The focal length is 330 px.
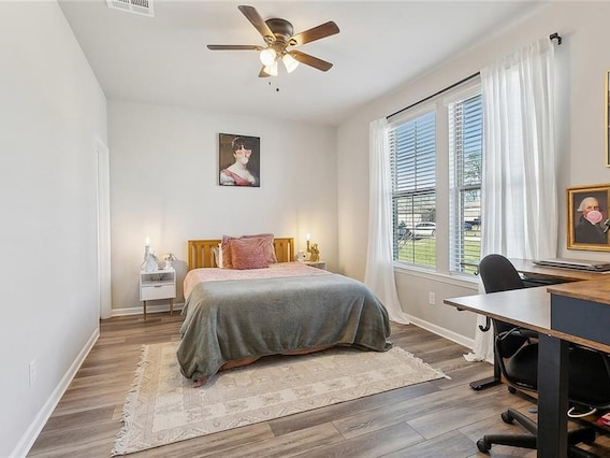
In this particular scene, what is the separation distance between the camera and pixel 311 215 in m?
5.33

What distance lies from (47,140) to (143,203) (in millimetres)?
2302

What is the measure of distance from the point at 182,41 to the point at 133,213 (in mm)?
2382

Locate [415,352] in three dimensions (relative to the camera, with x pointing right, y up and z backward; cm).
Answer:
(101, -112, -298)

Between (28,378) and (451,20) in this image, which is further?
(451,20)

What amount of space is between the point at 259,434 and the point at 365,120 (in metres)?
4.04

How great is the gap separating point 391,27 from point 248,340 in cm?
278

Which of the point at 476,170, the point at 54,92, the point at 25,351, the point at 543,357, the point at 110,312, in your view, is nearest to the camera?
the point at 543,357

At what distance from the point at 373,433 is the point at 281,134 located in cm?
426

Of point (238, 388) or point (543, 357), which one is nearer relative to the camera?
point (543, 357)

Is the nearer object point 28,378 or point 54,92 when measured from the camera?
point 28,378

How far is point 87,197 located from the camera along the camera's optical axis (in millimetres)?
3188

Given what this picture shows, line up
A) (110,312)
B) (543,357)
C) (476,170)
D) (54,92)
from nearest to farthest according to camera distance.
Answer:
(543,357) → (54,92) → (476,170) → (110,312)

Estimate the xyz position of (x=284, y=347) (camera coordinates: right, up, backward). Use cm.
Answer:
(-17, -100, -278)

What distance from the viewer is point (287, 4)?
2.38m

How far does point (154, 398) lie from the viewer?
2243 millimetres

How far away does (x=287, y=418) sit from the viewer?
6.60 ft

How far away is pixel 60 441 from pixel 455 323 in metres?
3.16

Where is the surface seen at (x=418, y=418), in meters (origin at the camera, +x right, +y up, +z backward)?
(0.69, -1.15, -1.98)

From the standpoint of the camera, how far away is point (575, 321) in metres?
1.01

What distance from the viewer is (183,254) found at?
4606 millimetres

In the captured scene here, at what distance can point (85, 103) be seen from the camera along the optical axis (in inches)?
125

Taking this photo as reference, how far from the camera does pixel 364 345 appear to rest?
2963 mm
